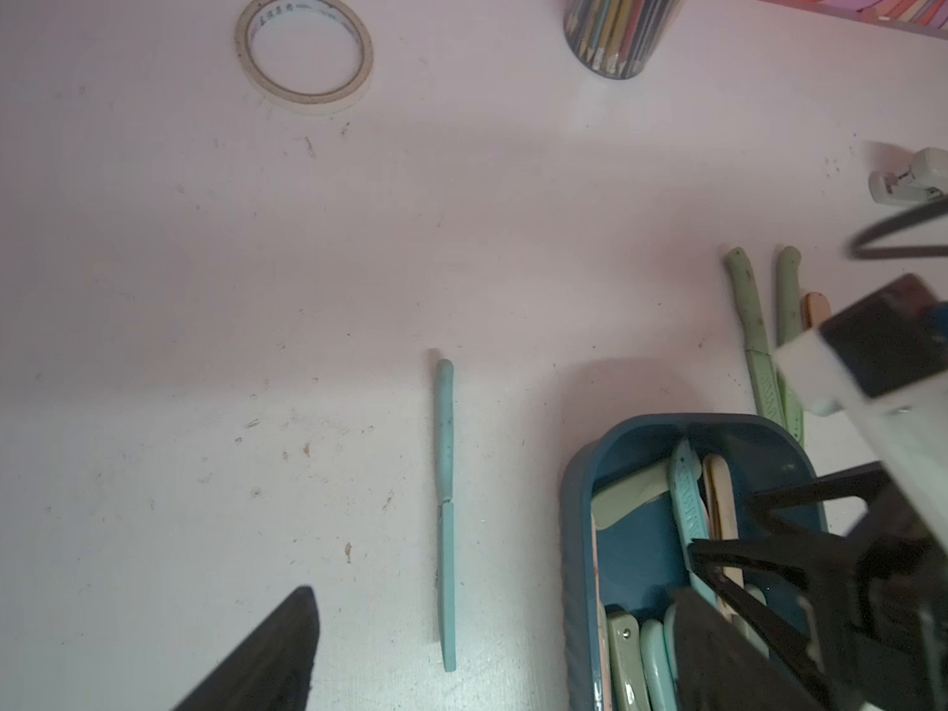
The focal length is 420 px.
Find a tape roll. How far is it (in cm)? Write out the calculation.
Pixel: (321, 103)
Endpoints: (238, 57), (372, 57)
Size in the image = 372 - 238 = 134 px
True size ~ 9.0 cm
Distance from the camera = focal length * true size / size in the image = 420 * 9.0 / 134 = 28.2 cm
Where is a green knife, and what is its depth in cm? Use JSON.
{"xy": [767, 401], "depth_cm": 34.0}
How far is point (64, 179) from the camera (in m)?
0.26
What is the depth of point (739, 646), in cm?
7.4
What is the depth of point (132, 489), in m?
0.23
